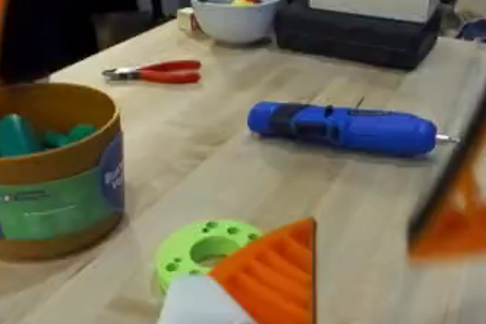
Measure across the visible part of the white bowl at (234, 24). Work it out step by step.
Physical size ~ 12.2 cm
Edge pixels: (195, 13), (274, 13)
Apparent size = 274 - 195 = 79 px
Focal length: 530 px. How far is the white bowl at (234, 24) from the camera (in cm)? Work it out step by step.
Depth = focal length * physical size / apparent size = 530 * 12.2 / 79 = 81.8 cm
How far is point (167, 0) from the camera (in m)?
2.816
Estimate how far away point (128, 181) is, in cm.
52.6
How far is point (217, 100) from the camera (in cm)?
69.1
